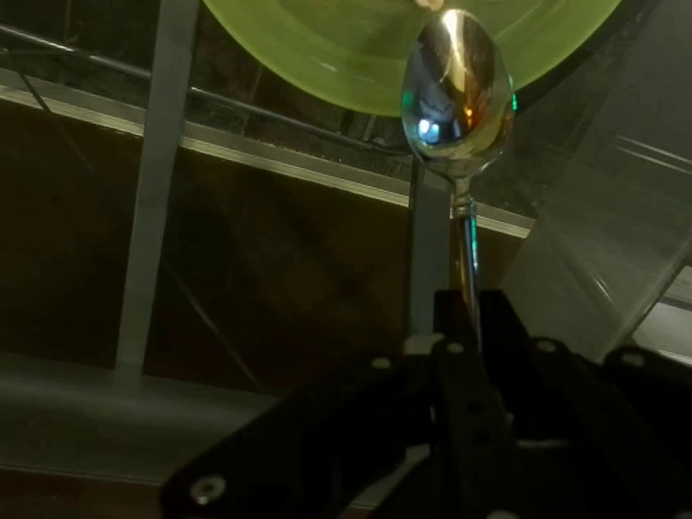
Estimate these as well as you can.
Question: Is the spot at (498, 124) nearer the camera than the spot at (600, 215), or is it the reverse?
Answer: The spot at (498, 124)

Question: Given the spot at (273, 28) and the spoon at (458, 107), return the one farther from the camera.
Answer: The spot at (273, 28)

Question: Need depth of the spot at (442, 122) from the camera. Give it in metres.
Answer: 0.170 meters

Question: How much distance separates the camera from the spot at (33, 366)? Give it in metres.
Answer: 0.319 meters

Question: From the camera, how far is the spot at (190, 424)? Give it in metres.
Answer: 0.348 meters

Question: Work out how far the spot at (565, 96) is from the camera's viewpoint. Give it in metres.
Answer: 0.244 meters

